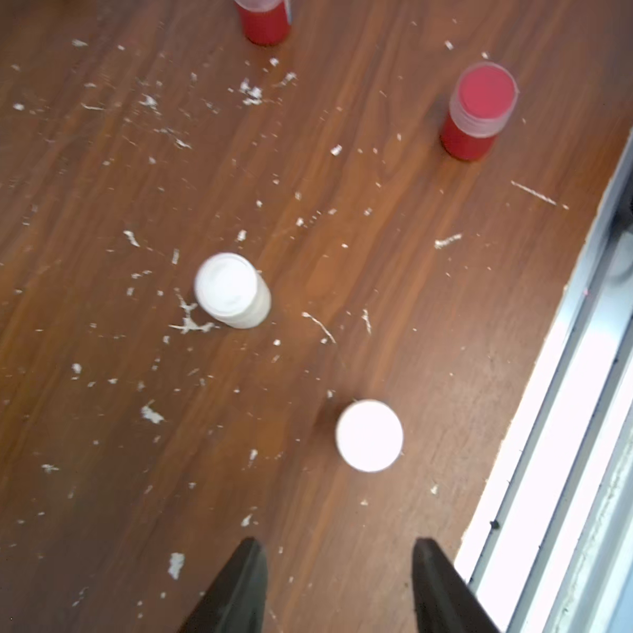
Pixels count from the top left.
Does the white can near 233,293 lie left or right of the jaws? Left.
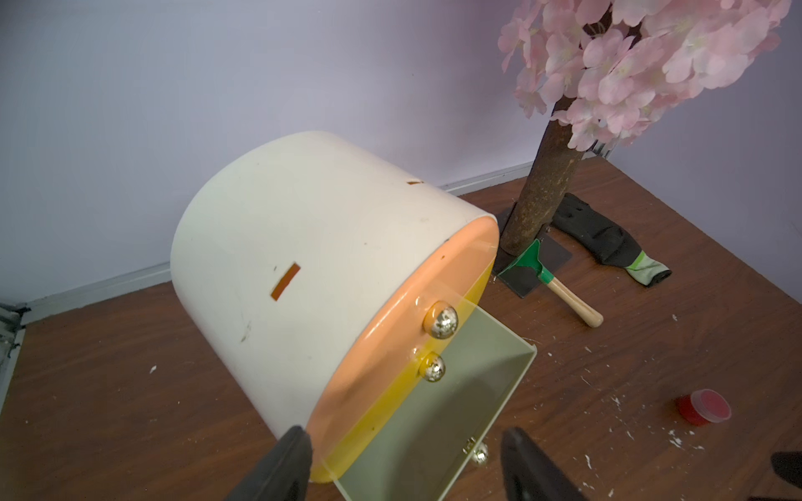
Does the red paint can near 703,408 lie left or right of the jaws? Right.
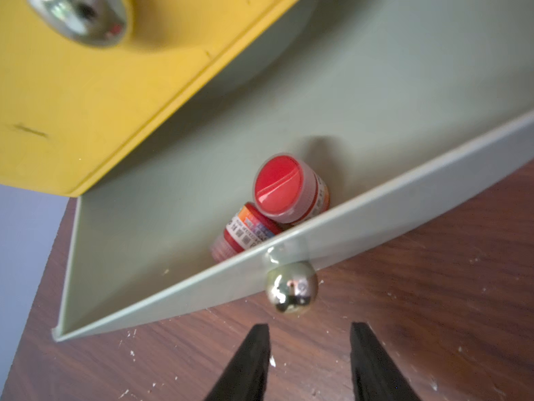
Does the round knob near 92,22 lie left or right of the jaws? Left.
